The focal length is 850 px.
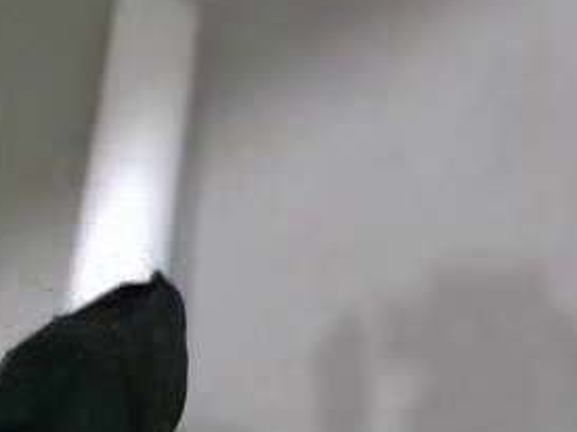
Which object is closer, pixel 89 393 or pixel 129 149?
pixel 89 393

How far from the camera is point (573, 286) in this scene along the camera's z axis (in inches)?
11.51

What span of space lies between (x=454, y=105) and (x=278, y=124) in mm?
61

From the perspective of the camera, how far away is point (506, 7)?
0.286m

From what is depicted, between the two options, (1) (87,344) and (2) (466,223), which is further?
(2) (466,223)

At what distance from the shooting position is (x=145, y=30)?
24.4cm

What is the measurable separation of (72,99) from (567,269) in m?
0.173

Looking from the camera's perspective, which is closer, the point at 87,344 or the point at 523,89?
the point at 87,344

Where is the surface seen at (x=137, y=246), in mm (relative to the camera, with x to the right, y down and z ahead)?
(-40, 8, 234)

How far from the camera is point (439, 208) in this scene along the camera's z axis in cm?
27.7

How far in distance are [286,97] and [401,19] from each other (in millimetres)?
48

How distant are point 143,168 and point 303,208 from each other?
0.051 metres

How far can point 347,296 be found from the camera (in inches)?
10.53

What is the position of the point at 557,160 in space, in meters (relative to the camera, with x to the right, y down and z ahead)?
(0.094, -0.020, 0.290)

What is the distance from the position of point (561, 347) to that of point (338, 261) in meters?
0.090

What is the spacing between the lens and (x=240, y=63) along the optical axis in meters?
0.259

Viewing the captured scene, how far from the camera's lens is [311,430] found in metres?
0.265

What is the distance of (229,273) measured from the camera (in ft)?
0.836

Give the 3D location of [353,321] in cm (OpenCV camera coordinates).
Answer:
(2.1, 3.3, 26.9)

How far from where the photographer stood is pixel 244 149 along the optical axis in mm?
258

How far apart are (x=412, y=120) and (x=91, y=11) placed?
0.103 meters
